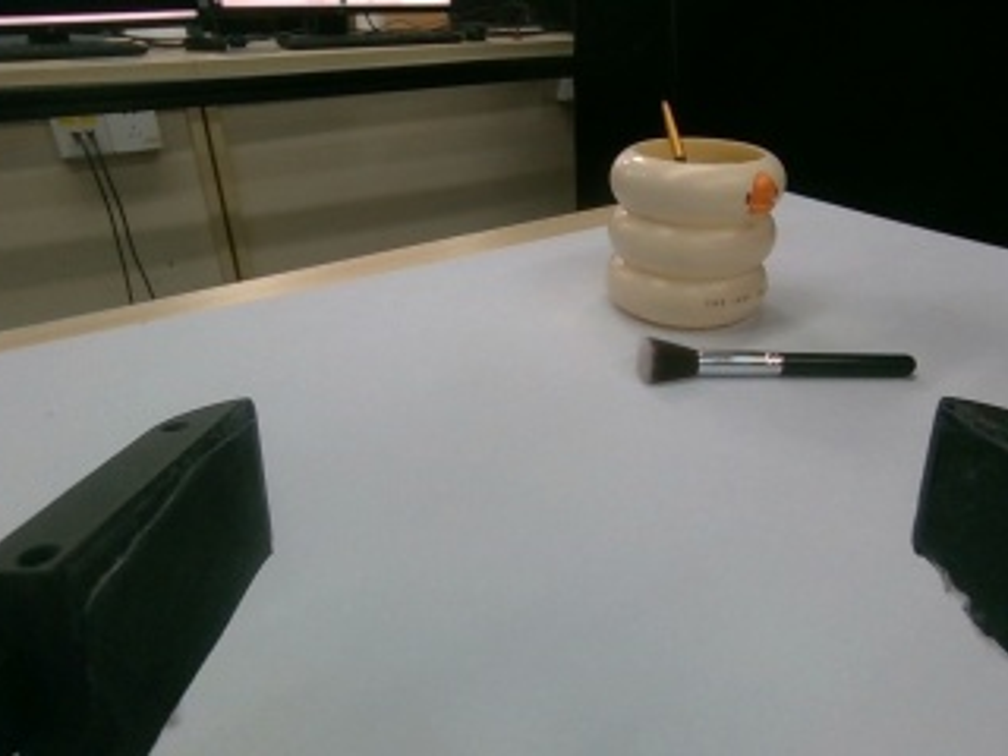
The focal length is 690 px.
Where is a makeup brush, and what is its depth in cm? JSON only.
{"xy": [773, 360], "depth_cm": 36.6}
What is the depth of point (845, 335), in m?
0.415
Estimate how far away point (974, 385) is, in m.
0.362
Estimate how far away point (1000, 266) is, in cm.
51.3
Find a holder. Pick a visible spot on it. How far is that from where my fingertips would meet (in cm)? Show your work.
Where the fingertips would meet: at (577, 423), depth ≈ 11.4 cm
Holder: at (694, 237), depth ≈ 38.8 cm
Forward = object depth - fingertip depth = 38.8 - 11.4 = 27.4 cm
Right of the fingertips ≈ 9.0 cm
Down from the fingertips ≈ -8.8 cm
Distance = √(forward² + right² + down²) = √(27.4² + 9.0² + (-8.8)²) = 30.2 cm
